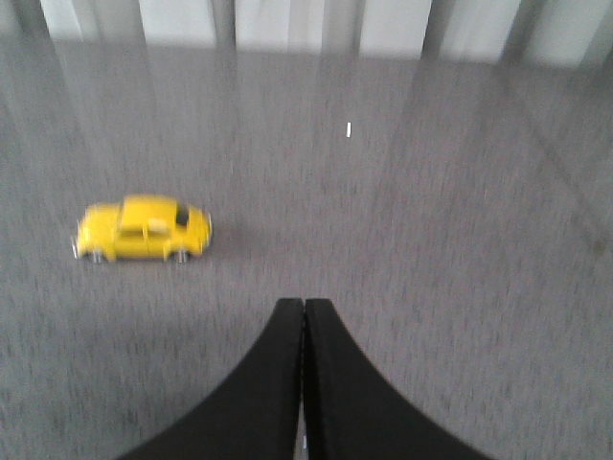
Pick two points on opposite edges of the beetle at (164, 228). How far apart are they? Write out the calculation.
Actual size ≈ 11.0 cm
Edge pixels: (78, 227), (212, 229)
Size in the image = √((212 - 78)² + (229 - 227)²) = 134 px
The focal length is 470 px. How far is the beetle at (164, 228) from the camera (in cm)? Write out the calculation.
Depth = focal length × actual size / size in the image = 470 × 11.0 / 134 = 38.6 cm
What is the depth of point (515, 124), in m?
0.604
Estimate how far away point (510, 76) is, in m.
0.701
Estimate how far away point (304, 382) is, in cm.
10.3
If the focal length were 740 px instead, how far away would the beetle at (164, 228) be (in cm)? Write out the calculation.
Depth = focal length × actual size / size in the image = 740 × 11.0 / 134 = 60.7 cm
